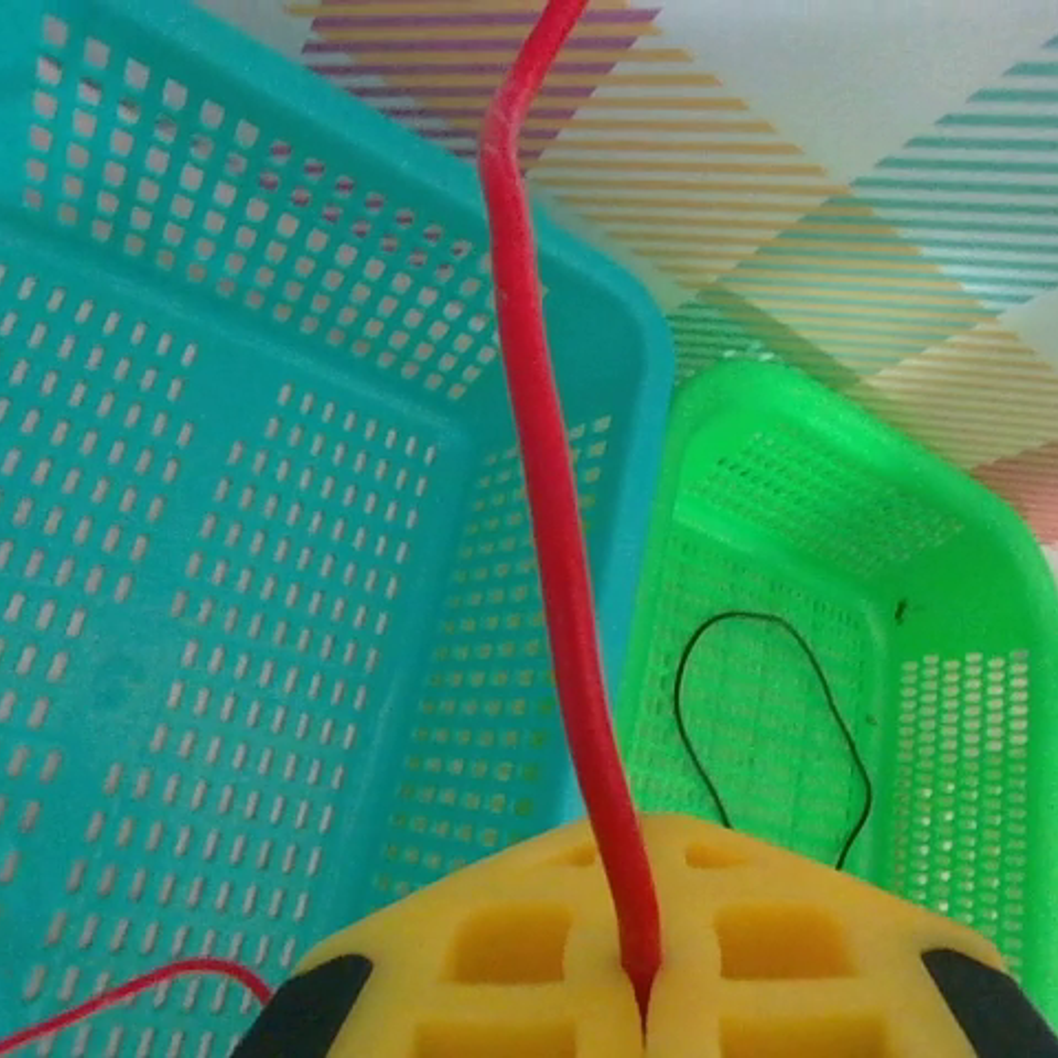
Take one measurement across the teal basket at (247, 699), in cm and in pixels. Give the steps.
Actual span ≈ 29.7 cm
Edges: (258, 47), (258, 970)
Span in pixels = 970 − 47 = 923 px
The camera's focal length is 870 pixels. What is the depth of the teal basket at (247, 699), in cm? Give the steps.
Depth = focal length × actual span ÷ span in pixels = 870 × 29.7 ÷ 923 = 28.0 cm
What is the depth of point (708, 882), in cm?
7.4
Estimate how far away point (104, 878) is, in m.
0.273
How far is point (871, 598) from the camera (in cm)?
49.2
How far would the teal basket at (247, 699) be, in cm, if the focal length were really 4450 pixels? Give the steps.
Depth = focal length × actual span ÷ span in pixels = 4450 × 29.7 ÷ 923 = 143.2 cm
